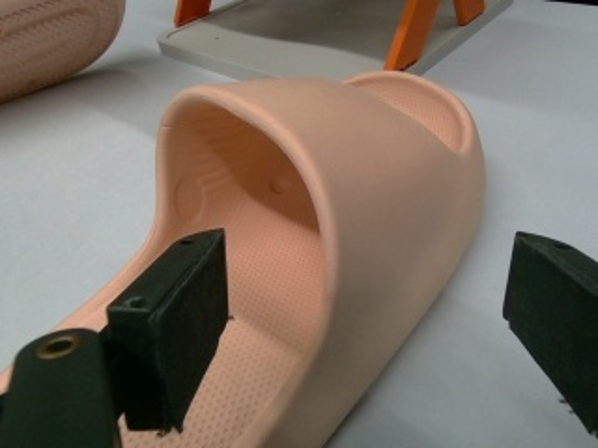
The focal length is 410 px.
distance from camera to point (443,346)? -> Roughly 14.4 cm.
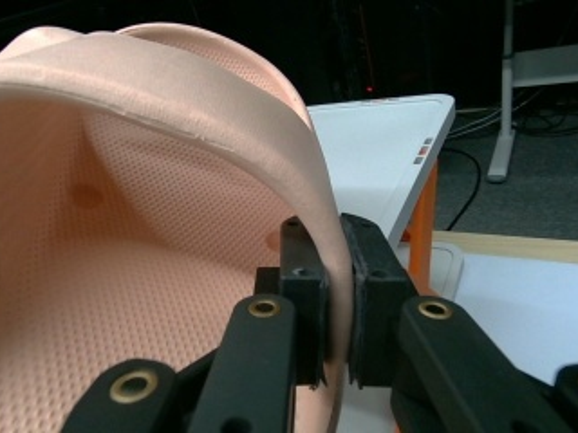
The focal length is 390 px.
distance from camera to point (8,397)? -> Roughly 10.4 cm.
